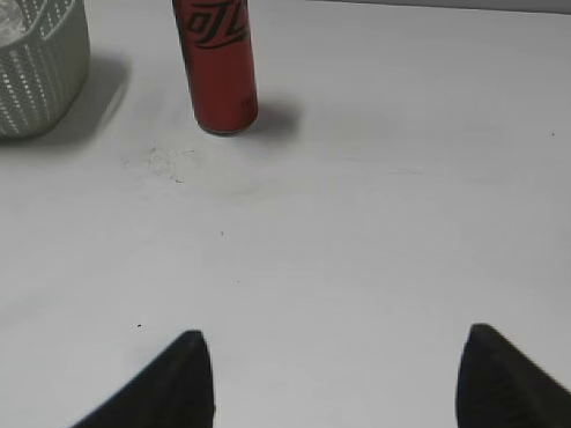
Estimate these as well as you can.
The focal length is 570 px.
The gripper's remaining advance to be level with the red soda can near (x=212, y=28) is 33.2 centimeters.
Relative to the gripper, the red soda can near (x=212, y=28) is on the left.
